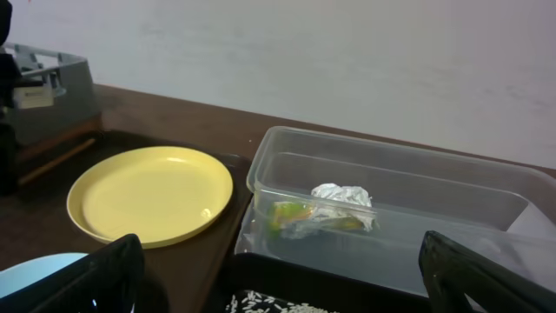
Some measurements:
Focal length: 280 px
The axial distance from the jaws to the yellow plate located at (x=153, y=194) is 9.2 inches.
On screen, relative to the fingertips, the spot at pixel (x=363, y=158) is higher.
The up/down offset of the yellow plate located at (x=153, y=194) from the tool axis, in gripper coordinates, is 4.9 inches down.
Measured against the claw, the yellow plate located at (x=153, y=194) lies left.
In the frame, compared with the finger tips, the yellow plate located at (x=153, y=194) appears higher.
